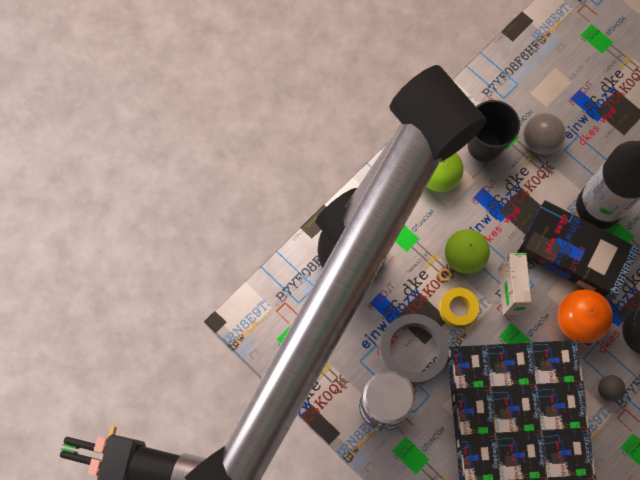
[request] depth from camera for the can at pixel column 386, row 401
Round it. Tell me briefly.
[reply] Estimated at 1.4 m.
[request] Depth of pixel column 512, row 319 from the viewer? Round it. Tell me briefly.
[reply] 1.6 m.
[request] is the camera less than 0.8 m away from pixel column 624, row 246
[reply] no
